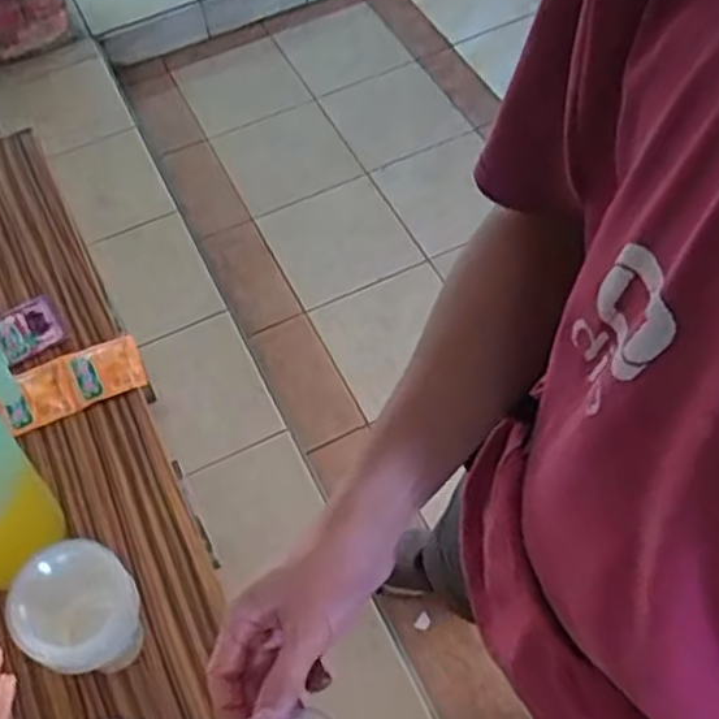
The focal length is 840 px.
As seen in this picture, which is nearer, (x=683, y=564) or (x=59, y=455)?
(x=683, y=564)

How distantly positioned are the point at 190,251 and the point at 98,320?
809 millimetres

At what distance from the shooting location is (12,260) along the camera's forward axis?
1.103 metres

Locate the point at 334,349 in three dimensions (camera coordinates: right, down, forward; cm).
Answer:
(-5.0, -2.1, 169.5)

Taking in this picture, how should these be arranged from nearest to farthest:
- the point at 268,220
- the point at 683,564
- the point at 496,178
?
the point at 683,564 → the point at 496,178 → the point at 268,220

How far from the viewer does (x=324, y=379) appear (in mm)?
1635

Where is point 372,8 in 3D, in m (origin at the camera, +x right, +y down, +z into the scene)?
(0.037, -0.995, 2.349)

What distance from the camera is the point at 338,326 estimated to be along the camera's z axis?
5.675 feet

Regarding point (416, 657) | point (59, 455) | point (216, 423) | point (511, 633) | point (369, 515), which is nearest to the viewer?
point (369, 515)

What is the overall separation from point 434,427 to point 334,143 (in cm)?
161.8

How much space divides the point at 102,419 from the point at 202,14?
1.767 metres

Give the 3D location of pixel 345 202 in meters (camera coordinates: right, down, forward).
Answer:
(-0.034, -0.365, 1.933)

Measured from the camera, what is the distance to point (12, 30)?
208.5cm

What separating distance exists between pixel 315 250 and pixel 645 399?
1559mm

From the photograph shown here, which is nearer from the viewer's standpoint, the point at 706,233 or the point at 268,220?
the point at 706,233

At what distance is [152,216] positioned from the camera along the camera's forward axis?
1815mm

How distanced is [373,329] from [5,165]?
84.6 cm

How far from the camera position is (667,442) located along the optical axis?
12.67 inches

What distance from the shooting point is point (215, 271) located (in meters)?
1.797

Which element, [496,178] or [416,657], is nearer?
[496,178]

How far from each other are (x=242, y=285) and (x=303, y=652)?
4.373ft

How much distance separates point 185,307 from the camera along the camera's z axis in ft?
5.499

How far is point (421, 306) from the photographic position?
5.750ft
